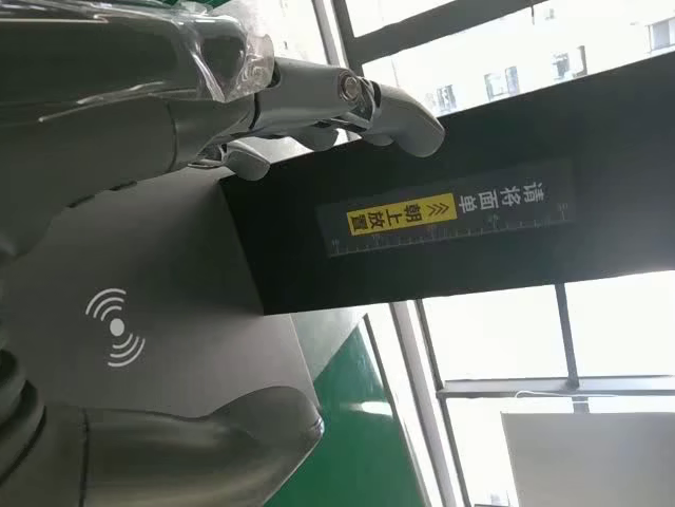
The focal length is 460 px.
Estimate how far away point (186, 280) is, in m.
0.40
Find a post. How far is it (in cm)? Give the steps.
Position in the image: (467, 232)
Opposite edges: (494, 103), (543, 284)
Span in pixels = sqrt((543 - 494)**2 + (284 - 103)**2) = 188 px
Actual span ~ 14.5 cm
Distance from the camera = focal length * actual span / span in pixels = 460 * 14.5 / 188 = 35.5 cm
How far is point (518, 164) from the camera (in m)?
0.34
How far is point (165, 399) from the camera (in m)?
0.35
